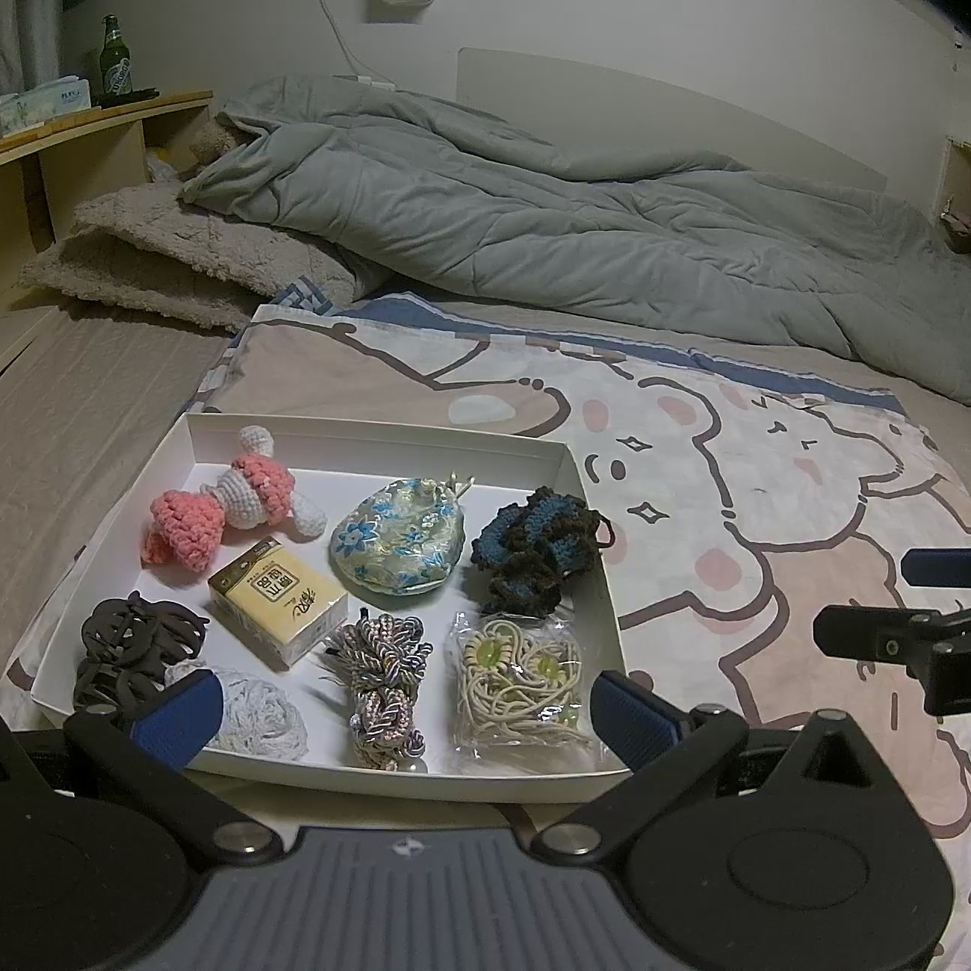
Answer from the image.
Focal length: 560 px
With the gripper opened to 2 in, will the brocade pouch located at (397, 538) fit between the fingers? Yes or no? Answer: No.
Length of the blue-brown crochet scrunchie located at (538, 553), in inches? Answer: 3.6 in.
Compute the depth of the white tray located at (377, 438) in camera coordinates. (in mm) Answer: 423 mm.
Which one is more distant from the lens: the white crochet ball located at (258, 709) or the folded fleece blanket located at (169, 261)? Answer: The folded fleece blanket.
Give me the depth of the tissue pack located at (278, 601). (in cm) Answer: 31.6 cm.
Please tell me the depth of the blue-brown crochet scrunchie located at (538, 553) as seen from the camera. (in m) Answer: 0.320 m.
